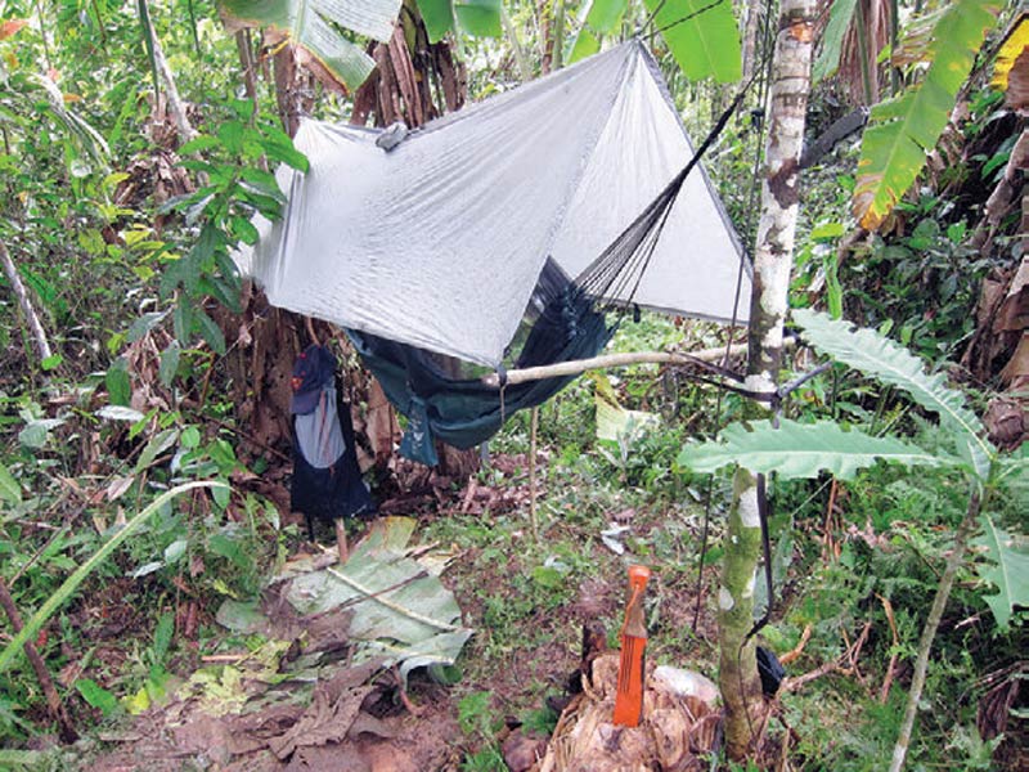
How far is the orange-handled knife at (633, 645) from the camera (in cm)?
112.5
